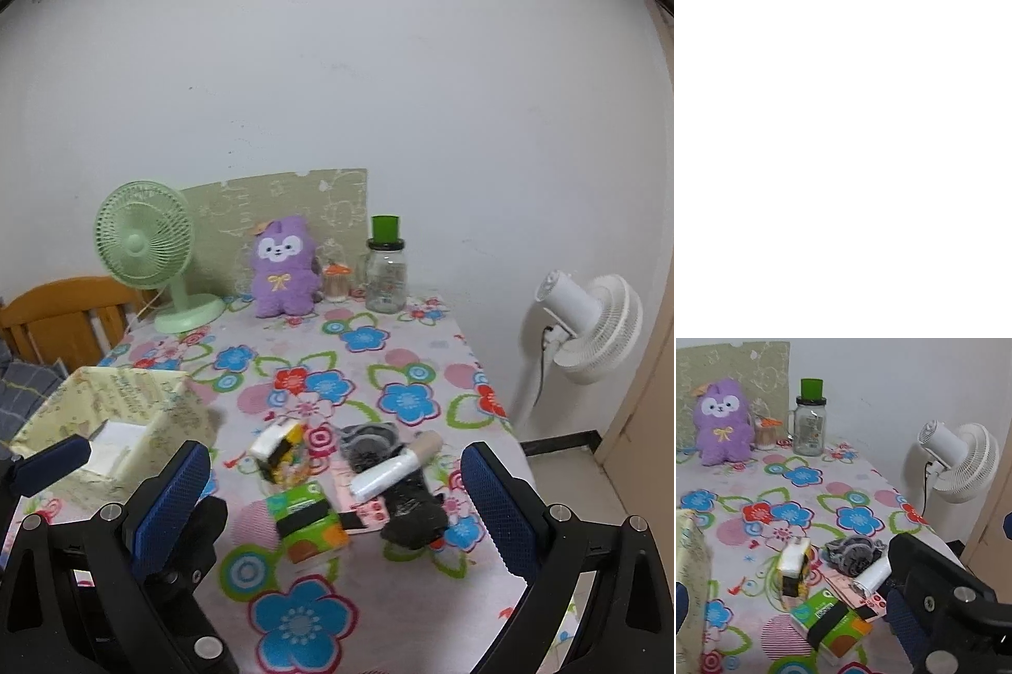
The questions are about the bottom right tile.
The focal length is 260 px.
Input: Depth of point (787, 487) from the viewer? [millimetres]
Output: The camera sees point (787, 487) at a depth of 489 millimetres.
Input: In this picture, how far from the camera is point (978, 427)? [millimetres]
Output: The z-distance from the camera to point (978, 427) is 757 millimetres.
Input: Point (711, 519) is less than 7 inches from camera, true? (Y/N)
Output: N
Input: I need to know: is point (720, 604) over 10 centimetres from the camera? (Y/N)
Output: Y
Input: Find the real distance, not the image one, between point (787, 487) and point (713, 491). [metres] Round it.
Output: Measured point to point, point (787, 487) and point (713, 491) are 0.14 metres apart.
